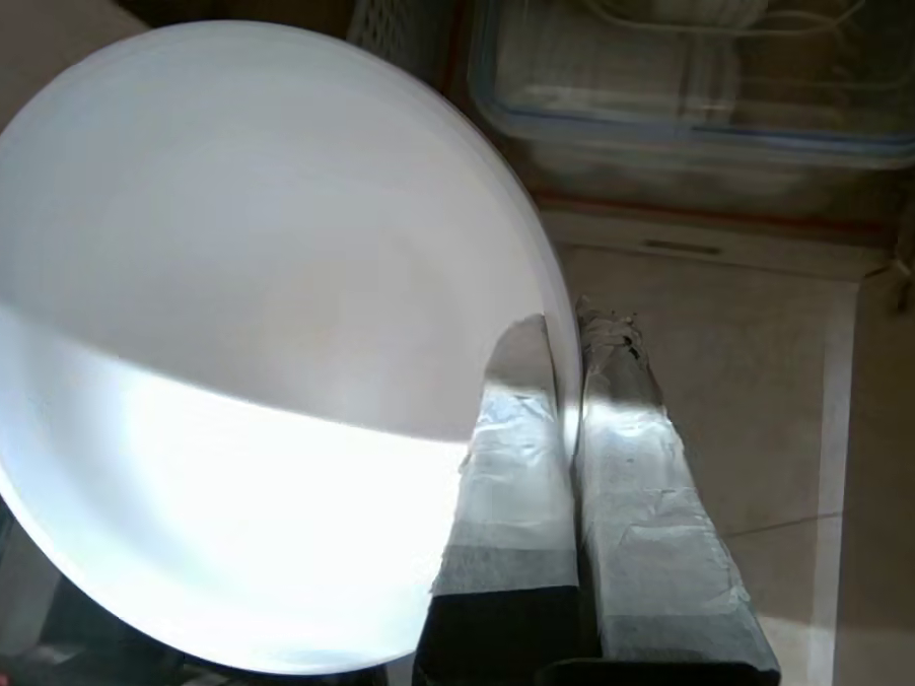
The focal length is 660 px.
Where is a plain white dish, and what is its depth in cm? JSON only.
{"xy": [253, 255], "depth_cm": 15.4}
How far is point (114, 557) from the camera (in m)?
0.131
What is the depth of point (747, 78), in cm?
41.3
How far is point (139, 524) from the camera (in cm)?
13.8
